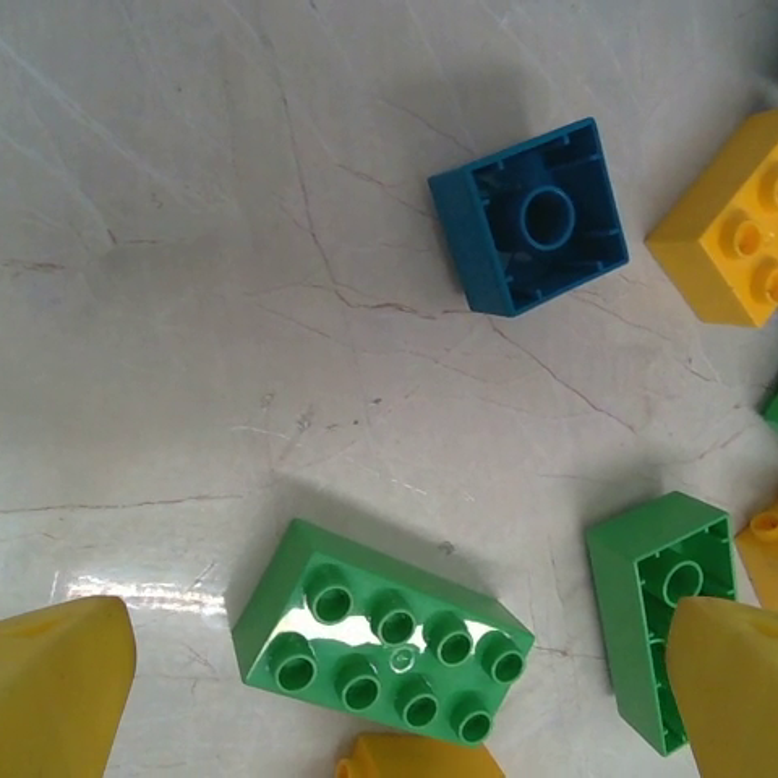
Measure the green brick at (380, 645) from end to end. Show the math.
Physical size ≈ 6.5 cm
Edges: (253, 593), (504, 696)
Size in the image = √((504 − 253)² + (696 − 593)²) = 271 px
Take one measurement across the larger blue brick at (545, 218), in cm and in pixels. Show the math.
Physical size ≈ 3.6 cm
Edges: (451, 253), (611, 194)
Size in the image = √((611 − 451)² + (253 − 194)²) = 171 px
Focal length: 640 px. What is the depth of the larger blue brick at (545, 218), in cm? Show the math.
Distance from the camera = focal length × physical size / size in the image = 640 × 3.6 / 171 = 13.5 cm
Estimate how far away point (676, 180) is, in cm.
16.7
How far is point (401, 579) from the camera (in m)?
0.142
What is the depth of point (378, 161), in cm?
13.9
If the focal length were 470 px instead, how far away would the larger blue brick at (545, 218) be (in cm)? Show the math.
Distance from the camera = focal length × physical size / size in the image = 470 × 3.6 / 171 = 9.9 cm
